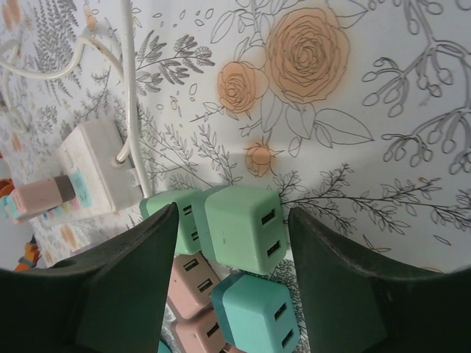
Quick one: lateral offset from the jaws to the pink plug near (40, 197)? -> Should be 7.3 inches left.
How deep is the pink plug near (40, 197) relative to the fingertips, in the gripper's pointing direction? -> 3.0 inches from the fingertips.
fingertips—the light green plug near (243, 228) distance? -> 0.4 inches in a straight line.
